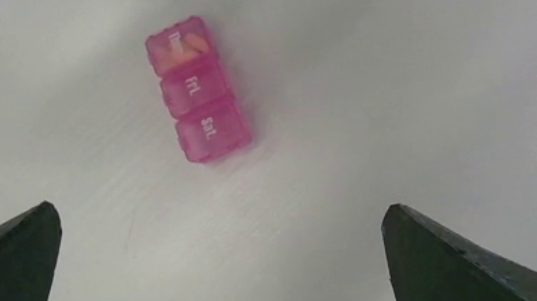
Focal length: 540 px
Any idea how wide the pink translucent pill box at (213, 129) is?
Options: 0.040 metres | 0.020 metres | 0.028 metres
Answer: 0.040 metres
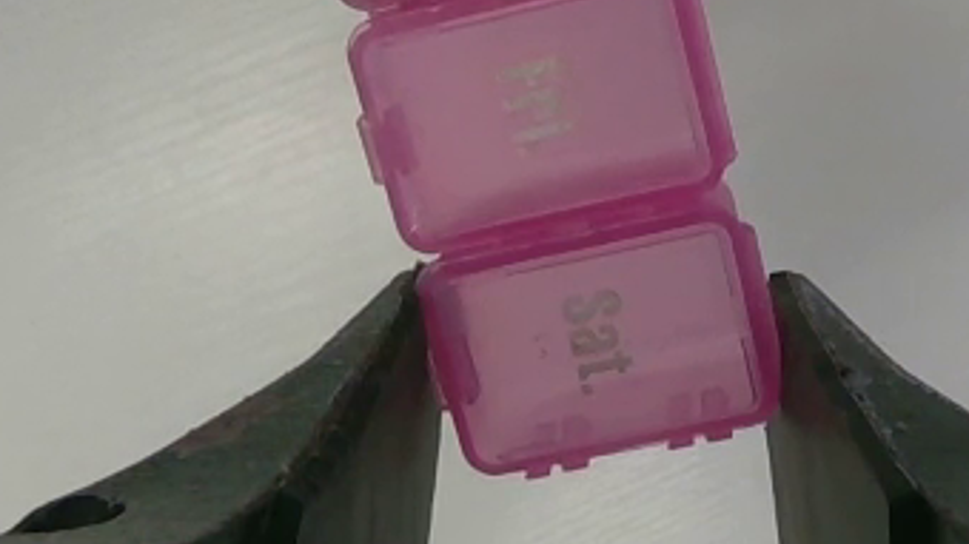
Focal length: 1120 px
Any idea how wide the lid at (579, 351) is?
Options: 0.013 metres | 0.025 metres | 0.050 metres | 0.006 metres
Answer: 0.025 metres
